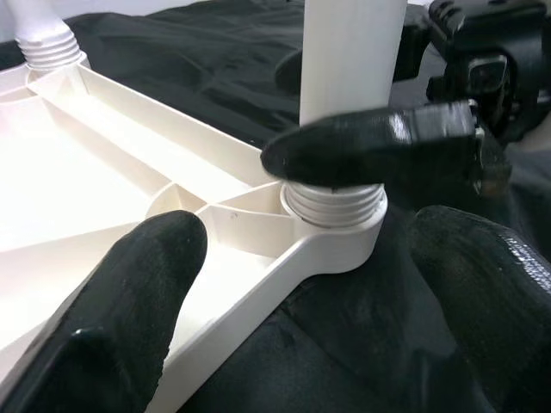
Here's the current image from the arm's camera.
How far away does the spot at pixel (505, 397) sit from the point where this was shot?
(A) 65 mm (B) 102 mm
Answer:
(A) 65 mm
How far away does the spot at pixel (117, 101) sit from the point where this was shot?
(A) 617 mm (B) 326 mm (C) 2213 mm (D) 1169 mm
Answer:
(B) 326 mm
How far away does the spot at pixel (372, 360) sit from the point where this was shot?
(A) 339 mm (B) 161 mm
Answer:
(B) 161 mm
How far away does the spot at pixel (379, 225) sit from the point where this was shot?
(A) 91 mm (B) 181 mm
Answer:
(B) 181 mm
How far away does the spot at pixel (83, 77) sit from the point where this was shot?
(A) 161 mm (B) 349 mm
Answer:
(B) 349 mm
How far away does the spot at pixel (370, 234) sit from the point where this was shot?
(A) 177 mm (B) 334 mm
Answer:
(A) 177 mm
